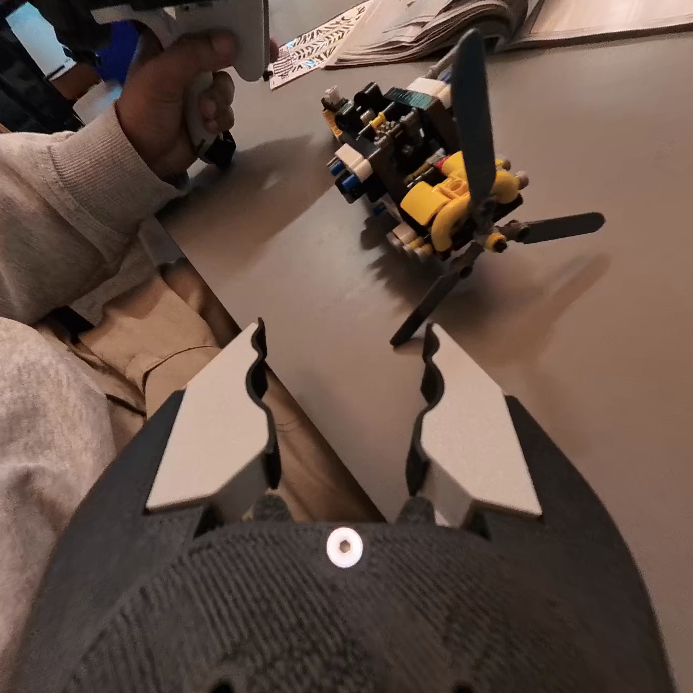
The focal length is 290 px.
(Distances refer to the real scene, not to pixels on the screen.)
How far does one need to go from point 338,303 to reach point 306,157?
0.16 m

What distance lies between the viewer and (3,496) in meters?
0.13

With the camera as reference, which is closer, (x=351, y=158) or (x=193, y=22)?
(x=351, y=158)

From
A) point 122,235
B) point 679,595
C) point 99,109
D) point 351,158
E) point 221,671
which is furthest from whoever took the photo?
point 99,109

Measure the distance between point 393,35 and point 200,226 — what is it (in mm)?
264

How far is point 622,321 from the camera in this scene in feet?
0.44

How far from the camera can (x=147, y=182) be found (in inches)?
9.99

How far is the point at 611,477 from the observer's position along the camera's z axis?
0.371 feet

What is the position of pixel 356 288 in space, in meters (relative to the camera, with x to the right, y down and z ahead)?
(0.007, -0.037, 0.186)

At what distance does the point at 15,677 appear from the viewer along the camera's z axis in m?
0.04

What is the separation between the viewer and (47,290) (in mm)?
261

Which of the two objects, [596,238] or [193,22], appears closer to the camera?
[596,238]

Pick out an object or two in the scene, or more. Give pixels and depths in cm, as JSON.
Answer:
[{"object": "table", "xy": [300, 300], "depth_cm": 19.6}, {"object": "model", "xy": [423, 175], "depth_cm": 14.1}]

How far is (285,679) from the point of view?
3.7 centimetres

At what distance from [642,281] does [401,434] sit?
0.14 meters

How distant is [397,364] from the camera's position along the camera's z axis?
0.16 m

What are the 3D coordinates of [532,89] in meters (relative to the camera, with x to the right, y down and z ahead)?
(0.135, -0.186, 0.211)

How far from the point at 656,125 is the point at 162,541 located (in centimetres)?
29.4
